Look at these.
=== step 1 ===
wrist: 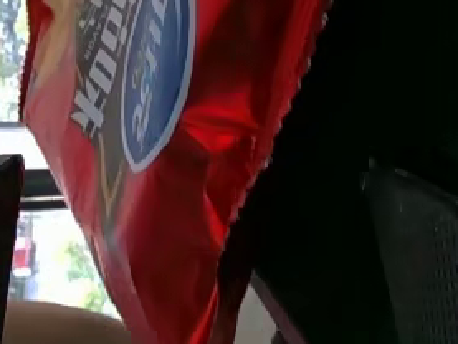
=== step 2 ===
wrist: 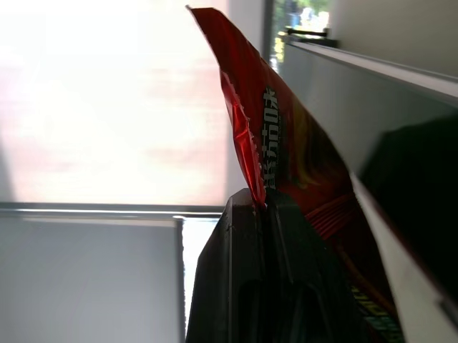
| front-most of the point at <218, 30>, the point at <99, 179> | the point at <218, 30> |
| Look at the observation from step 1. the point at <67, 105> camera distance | 17.9 centimeters |
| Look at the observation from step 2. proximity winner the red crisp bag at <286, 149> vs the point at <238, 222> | the point at <238, 222> |
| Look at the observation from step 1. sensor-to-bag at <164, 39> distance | 10.2 centimeters |
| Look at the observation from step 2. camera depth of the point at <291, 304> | 6.0 centimeters |
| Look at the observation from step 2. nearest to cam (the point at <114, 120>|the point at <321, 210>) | the point at <321, 210> |
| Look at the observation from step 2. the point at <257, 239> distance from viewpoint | 7.0 centimeters |
